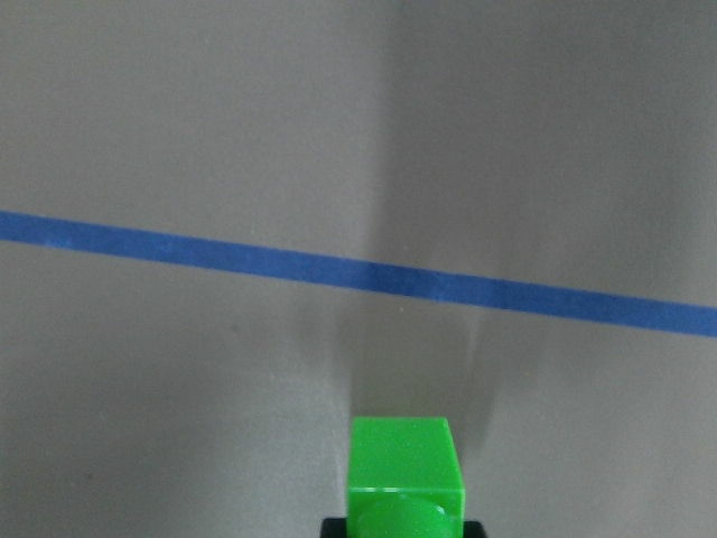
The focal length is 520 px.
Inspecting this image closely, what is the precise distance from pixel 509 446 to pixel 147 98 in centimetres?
17.8

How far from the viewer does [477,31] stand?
0.17 metres

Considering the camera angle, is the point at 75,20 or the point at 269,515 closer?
the point at 75,20

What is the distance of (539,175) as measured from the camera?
0.17 meters

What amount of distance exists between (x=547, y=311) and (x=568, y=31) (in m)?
0.09

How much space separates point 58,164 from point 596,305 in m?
0.19

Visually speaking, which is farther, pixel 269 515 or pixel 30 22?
pixel 269 515

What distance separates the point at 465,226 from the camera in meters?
0.18

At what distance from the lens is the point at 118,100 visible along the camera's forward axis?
0.18m

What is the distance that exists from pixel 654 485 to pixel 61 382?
0.22 meters

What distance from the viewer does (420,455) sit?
0.15 meters

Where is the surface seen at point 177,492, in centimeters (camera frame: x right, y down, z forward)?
(-7.0, 8.7, 19.9)

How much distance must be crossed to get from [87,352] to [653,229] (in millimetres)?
206

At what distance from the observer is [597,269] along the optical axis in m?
0.18

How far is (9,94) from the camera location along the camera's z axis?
6.97 inches

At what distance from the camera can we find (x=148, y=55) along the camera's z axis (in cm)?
17.3

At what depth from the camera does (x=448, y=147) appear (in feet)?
0.57

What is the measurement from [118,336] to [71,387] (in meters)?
0.03

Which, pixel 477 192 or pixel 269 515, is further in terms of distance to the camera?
pixel 269 515

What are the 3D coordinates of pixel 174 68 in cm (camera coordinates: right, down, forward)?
(-6.2, -6.6, 17.3)

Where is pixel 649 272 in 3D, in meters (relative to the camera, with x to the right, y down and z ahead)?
(0.100, 0.002, 0.179)
